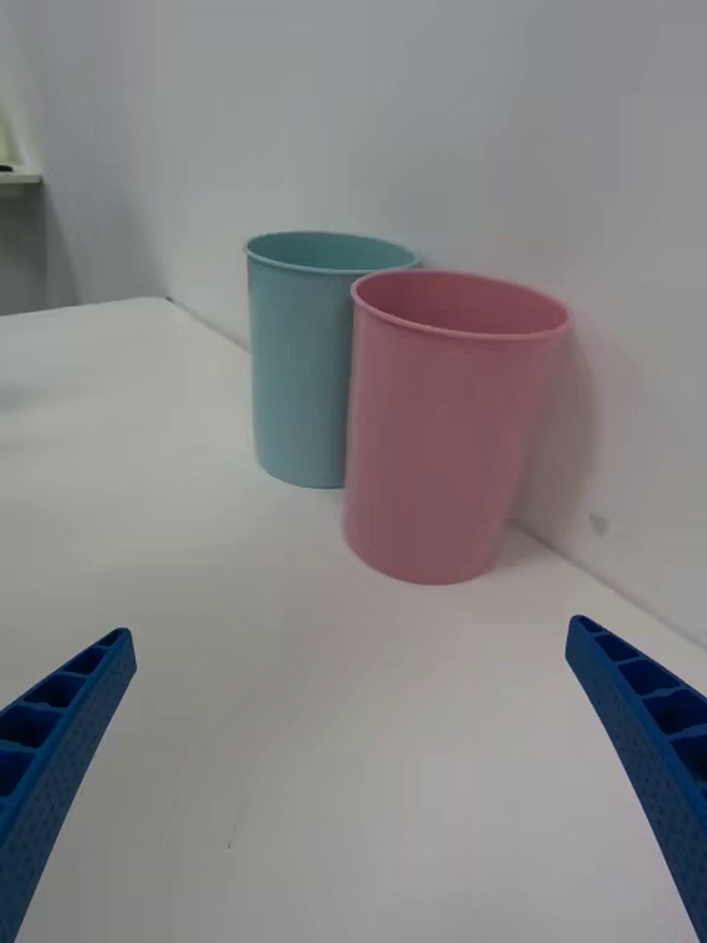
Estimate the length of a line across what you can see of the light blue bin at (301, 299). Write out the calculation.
True size: about 26.7 cm
Edges: (332, 233), (332, 486)
Apparent size = 486 - 233 = 253 px
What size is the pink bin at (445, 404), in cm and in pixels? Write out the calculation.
True size: about 26.5 cm
Edges: (449, 582), (461, 274)
Apparent size = sqrt((461 - 449)^2 + (582 - 274)^2) = 308 px
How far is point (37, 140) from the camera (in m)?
1.431
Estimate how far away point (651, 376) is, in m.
0.429
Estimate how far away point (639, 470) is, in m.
0.457
